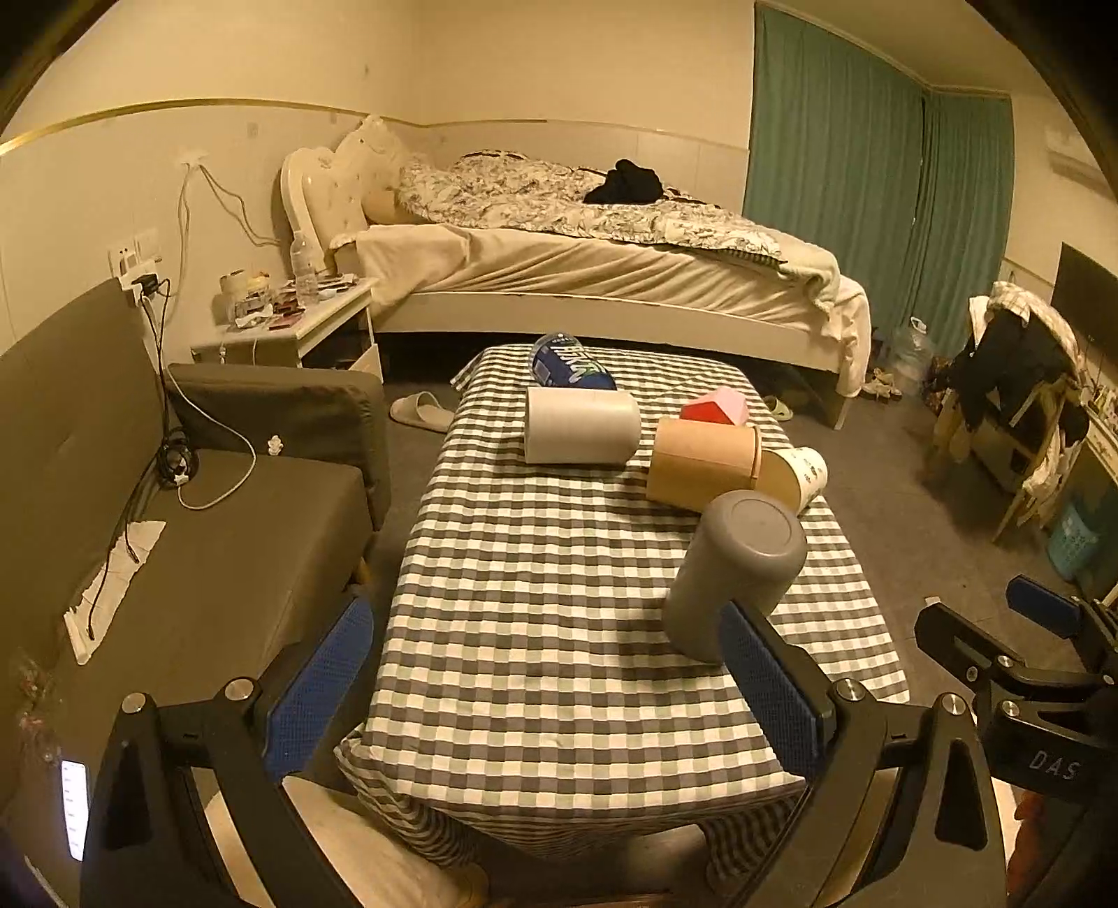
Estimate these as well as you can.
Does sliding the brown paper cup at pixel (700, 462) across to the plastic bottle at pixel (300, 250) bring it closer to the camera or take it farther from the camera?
farther
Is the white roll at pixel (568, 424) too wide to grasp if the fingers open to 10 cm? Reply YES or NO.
NO
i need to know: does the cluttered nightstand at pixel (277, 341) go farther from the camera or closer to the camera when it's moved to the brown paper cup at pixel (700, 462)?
closer
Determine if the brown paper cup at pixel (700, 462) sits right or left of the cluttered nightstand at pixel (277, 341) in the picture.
right
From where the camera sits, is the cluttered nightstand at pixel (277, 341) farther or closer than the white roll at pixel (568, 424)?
farther
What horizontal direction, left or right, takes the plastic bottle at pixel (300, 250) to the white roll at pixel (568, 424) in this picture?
right
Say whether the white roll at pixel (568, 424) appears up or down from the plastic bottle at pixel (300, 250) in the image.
down
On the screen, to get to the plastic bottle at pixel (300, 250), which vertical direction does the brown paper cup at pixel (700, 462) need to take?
up
